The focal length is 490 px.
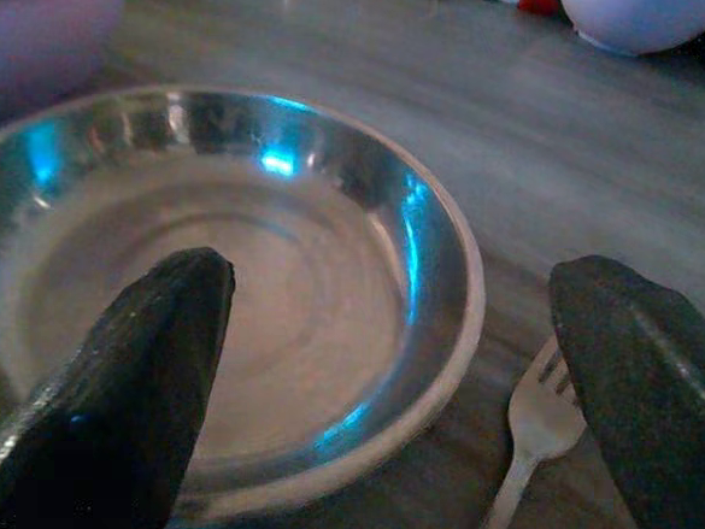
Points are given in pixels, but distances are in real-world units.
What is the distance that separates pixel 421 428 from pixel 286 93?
20.8cm

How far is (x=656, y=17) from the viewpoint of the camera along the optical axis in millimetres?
355

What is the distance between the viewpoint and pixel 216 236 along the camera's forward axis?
0.172 m

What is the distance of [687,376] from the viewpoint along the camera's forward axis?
60 mm

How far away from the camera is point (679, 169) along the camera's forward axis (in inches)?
10.94

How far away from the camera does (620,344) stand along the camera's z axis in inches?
2.84

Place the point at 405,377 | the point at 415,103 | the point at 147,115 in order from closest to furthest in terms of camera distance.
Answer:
the point at 405,377, the point at 147,115, the point at 415,103

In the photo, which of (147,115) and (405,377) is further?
(147,115)

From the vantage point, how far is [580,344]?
8.4 centimetres

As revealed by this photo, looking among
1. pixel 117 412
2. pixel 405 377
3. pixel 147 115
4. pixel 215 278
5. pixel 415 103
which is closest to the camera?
pixel 117 412

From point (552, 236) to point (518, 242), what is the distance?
1.9 centimetres

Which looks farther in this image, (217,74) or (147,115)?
(217,74)

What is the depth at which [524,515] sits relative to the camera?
0.402 feet

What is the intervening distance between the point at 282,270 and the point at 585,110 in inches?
10.00

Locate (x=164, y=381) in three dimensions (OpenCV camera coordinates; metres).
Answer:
(-0.026, 0.016, 0.068)

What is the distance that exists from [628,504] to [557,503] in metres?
0.061

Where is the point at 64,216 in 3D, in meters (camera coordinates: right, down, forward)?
(-0.095, -0.016, 0.162)

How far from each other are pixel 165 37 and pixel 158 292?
268 mm

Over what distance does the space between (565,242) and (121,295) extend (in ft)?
0.610

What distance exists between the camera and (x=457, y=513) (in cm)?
12.1

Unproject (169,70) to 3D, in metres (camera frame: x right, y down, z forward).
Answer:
(-0.098, -0.103, 0.260)

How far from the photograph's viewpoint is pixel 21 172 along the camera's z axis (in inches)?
6.13
